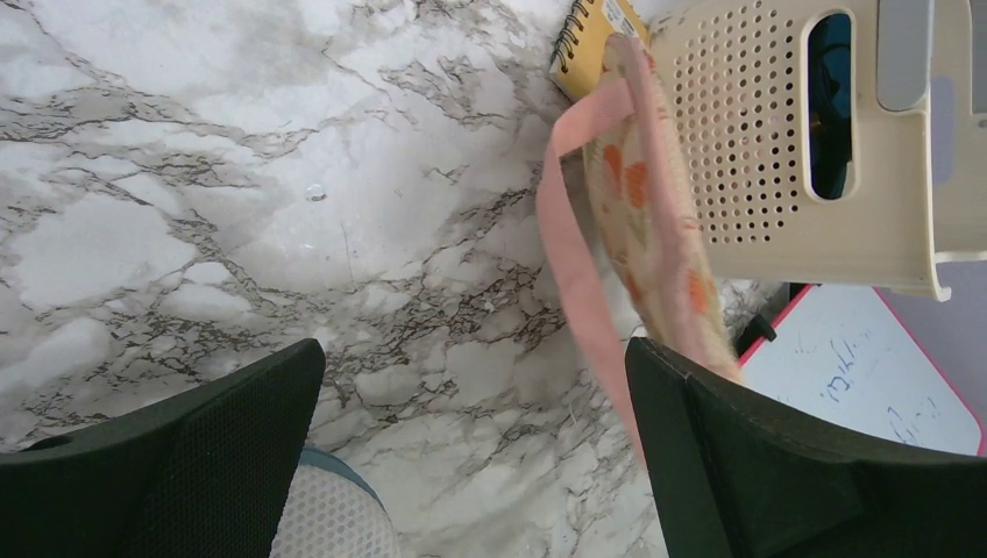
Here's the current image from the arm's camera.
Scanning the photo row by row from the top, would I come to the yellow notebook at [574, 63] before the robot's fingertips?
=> Yes.
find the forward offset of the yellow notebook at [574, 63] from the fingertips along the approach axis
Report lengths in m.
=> 0.271m or so.
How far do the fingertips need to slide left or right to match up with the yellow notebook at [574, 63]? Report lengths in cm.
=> Probably 6.4cm to the right.
